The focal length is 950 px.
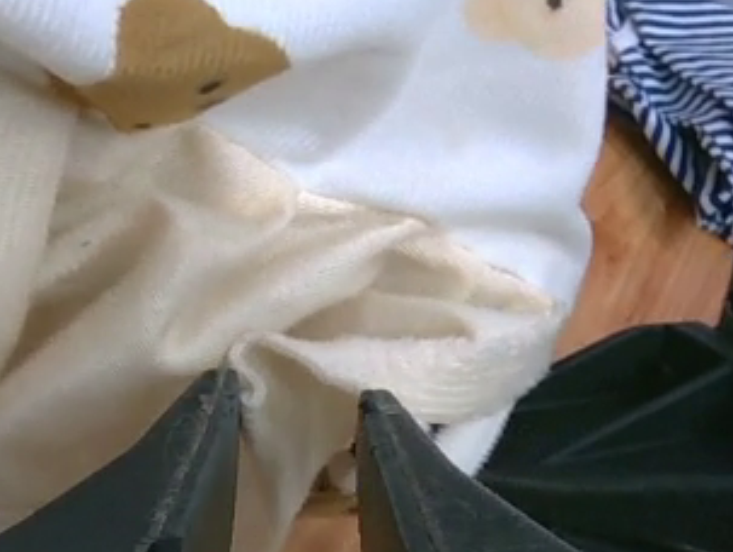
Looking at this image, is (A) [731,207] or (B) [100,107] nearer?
(B) [100,107]

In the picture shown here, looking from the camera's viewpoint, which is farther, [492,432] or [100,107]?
[492,432]

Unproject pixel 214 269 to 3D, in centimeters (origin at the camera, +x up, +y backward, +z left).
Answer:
(0.1, -14.9, 2.4)

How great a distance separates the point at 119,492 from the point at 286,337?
7.0 centimetres

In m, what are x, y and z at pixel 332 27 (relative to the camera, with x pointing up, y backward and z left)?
(0.035, -0.135, 0.005)

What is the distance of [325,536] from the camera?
0.987 feet

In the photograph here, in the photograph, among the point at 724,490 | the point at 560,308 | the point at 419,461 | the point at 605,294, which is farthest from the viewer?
the point at 605,294

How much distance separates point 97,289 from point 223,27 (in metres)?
0.048

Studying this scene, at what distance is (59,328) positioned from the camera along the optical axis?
0.485 feet

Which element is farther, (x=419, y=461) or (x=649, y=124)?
(x=649, y=124)

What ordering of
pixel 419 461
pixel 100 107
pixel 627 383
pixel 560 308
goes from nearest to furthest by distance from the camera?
pixel 419 461
pixel 100 107
pixel 560 308
pixel 627 383

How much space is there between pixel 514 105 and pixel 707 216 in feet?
1.178

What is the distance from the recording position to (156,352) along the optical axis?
0.470 feet

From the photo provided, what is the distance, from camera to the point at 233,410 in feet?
0.452

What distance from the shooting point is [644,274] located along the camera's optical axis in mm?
492

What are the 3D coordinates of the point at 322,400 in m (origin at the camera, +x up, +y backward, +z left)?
(-0.021, -0.158, 0.007)

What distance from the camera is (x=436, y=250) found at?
0.177m

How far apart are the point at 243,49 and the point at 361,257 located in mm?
50

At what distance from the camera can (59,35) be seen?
0.357 feet

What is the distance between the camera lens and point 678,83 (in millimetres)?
546

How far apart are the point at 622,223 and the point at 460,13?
1.184 feet

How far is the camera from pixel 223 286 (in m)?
0.151

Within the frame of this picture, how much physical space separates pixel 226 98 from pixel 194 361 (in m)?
0.041
